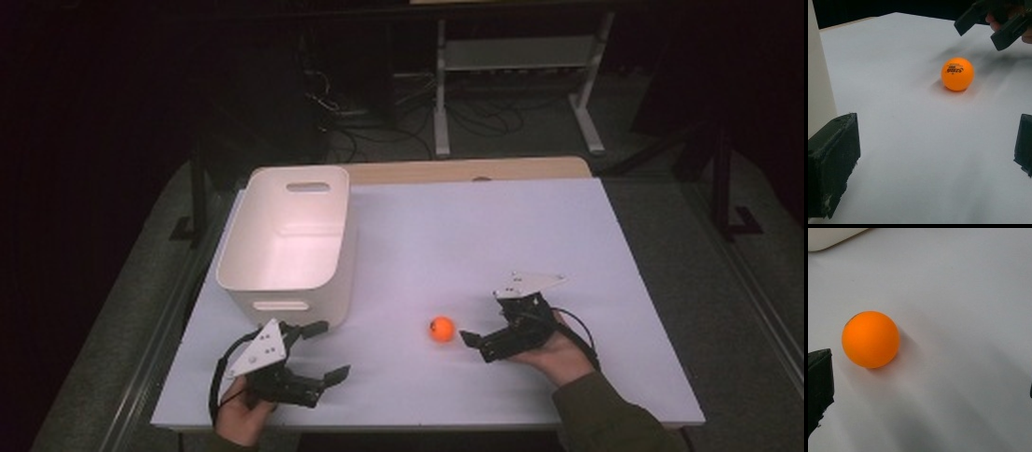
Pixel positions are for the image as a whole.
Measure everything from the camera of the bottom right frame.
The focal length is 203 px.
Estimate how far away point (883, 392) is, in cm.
14.0
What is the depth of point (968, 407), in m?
0.13
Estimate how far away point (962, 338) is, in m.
0.16
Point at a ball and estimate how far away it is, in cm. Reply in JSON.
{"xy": [871, 339], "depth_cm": 12.7}
